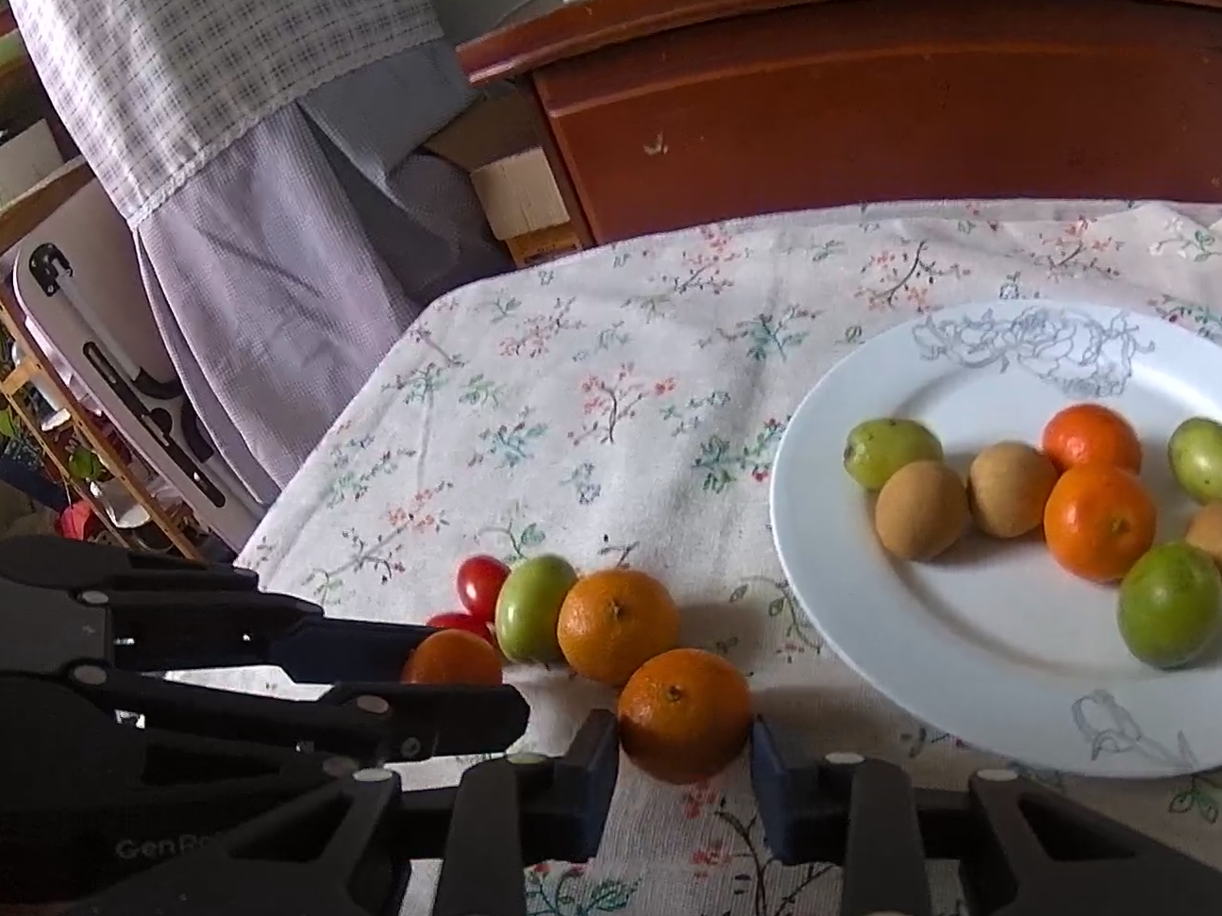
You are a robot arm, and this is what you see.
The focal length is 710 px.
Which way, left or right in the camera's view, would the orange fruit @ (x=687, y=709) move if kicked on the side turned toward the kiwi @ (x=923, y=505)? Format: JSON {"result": "left"}
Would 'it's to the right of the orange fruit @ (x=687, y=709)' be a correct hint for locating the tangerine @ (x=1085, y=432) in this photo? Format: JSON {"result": "yes"}
